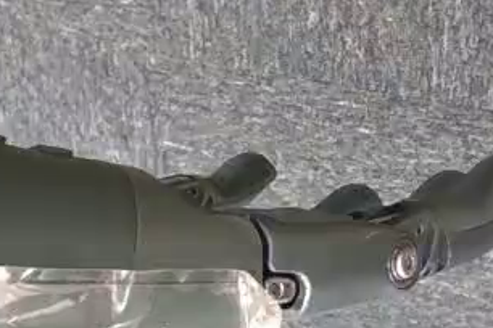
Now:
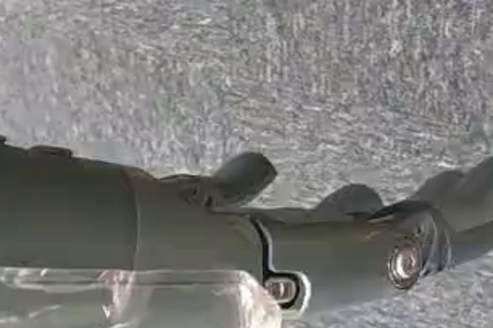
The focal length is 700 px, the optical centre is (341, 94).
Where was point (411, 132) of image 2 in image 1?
[331, 101]
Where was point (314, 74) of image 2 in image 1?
[236, 49]
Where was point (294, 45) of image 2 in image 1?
[215, 21]
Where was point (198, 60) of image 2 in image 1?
[122, 40]
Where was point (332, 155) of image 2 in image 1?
[257, 127]
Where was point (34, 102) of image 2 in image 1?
out of view
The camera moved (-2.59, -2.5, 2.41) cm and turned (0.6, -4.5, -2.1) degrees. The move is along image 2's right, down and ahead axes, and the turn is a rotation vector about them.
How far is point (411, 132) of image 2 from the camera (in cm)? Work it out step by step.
Same point in image 1: (331, 101)
Lens distortion: small
With the camera's turn undone = (331, 101) rotated by (-0.6, 4.5, 2.1) degrees = (386, 109)
Parallax in x = 386 - 411 = -25 px
Pixels from centre = 386 - 341 = 45 px
Depth = (focal length · move right - pixels from centre · move ahead) / parallax = (700 · (-2.59) - 45 · 2.41) / (-25) = (-1813 - 108.45) / (-25) = -1921.45 / (-25) = 76.9 cm
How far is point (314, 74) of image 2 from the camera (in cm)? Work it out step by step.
Same point in image 1: (236, 49)
Lens distortion: small
With the camera's turn undone = (236, 49) rotated by (-0.6, 4.5, 2.1) degrees = (293, 54)
Parallax in x = 293 - 314 = -21 px
Pixels from centre = 293 - 341 = -48 px
Depth = (focal length · move right - pixels from centre · move ahead) / parallax = (700 · (-2.59) - (-48) · 2.41) / (-21) = (-1813 - (-115.68)) / (-21) = -1697.32 / (-21) = 80.8 cm
